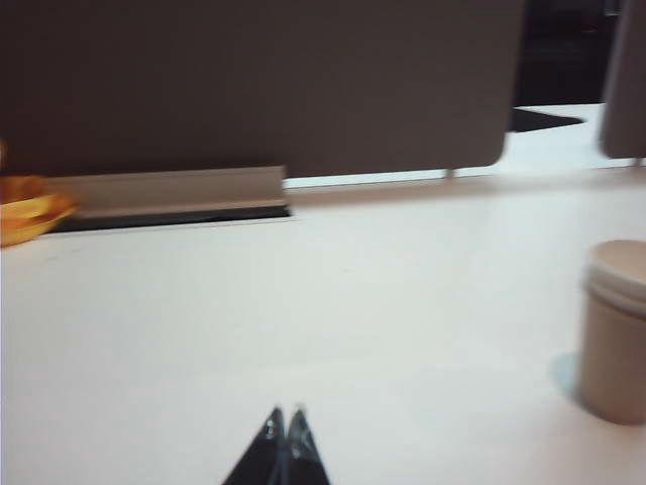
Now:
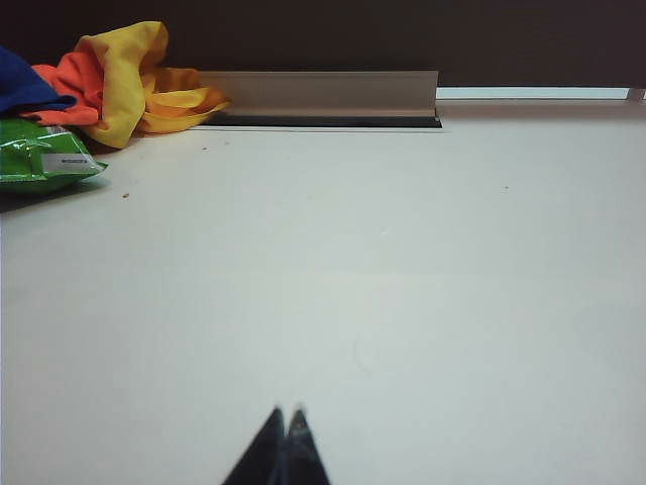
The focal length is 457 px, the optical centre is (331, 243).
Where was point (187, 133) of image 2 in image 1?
[35, 243]
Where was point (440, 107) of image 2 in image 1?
[288, 196]
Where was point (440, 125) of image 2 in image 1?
[290, 214]
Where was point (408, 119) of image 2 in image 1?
[261, 210]
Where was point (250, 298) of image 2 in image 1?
[95, 422]
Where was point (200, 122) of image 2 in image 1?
[49, 230]
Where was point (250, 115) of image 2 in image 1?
[103, 217]
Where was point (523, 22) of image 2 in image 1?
[349, 122]
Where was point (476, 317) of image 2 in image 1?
[314, 402]
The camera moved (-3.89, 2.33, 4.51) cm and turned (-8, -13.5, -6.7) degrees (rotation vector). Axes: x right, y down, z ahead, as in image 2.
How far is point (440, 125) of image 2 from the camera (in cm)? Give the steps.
Same point in image 1: (290, 214)
Lens distortion: small
Corrected for the turn = (290, 214) rotated by (8, 13.5, 6.7) degrees = (406, 150)
Parallax in x = 406 − 440 = -34 px
Pixels from centre = 406 − 331 = 75 px
Depth = (focal length × move right − pixels from centre × move ahead) ÷ parallax = (457 × (-3.89) − 75 × 4.51) ÷ (-34) = (-1777.73 − 338.25) ÷ (-34) = -2115.98 ÷ (-34) = 62.2 cm
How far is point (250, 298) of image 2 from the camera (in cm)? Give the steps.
Same point in image 1: (95, 422)
Lens distortion: small
Corrected for the turn = (95, 422) rotated by (8, 13.5, 6.7) degrees = (212, 321)
Parallax in x = 212 − 250 = -38 px
Pixels from centre = 212 − 331 = -119 px
Depth = (focal length × move right − pixels from centre × move ahead) ÷ parallax = (457 × (-3.89) − (-119) × 4.51) ÷ (-38) = (-1777.73 − (-536.69)) ÷ (-38) = -1241.04 ÷ (-38) = 32.7 cm
